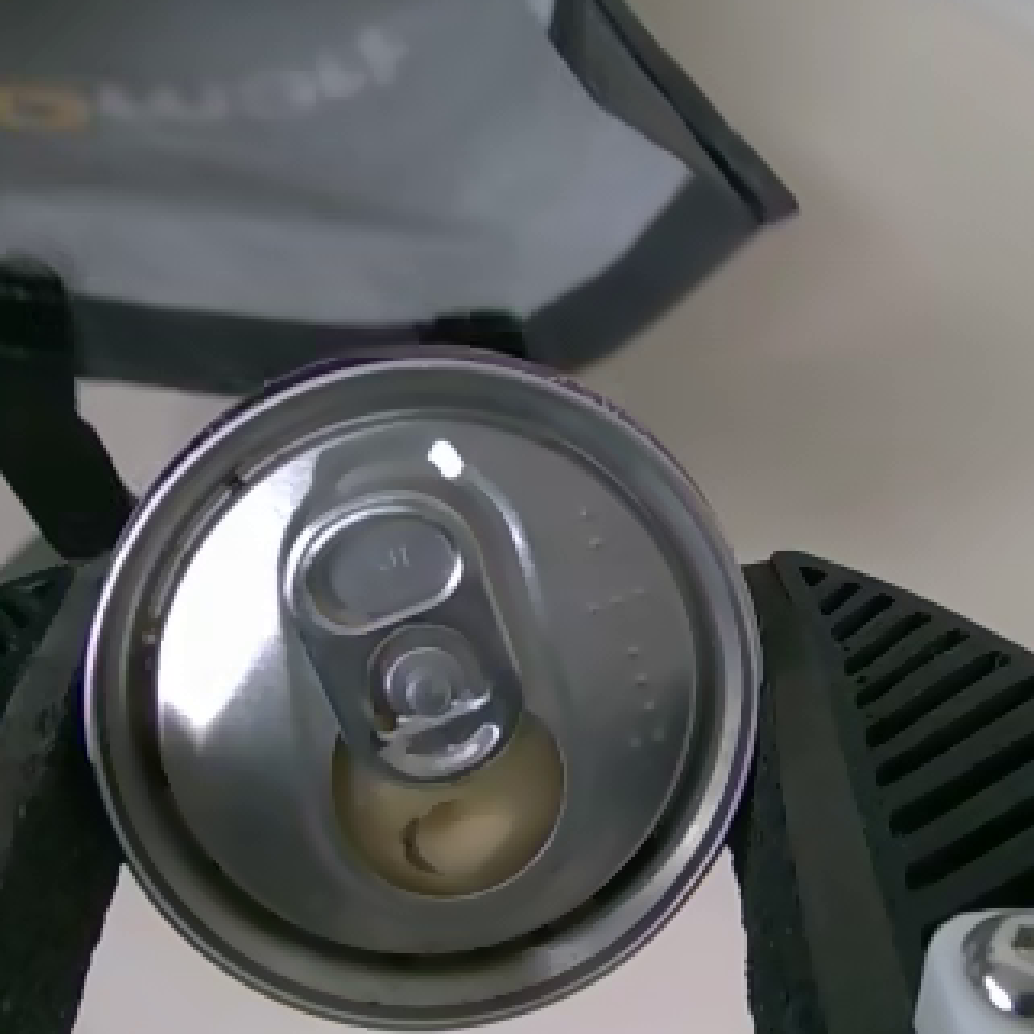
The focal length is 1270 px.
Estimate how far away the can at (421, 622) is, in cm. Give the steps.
True size ≈ 5.4 cm
Edge pixels: (421, 352), (421, 1025)
Apparent size = 1025 - 352 = 673 px
Depth = focal length × true size / apparent size = 1270 × 5.4 / 673 = 10.2 cm
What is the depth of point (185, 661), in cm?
10.1
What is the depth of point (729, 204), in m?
0.306
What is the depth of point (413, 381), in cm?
10.2
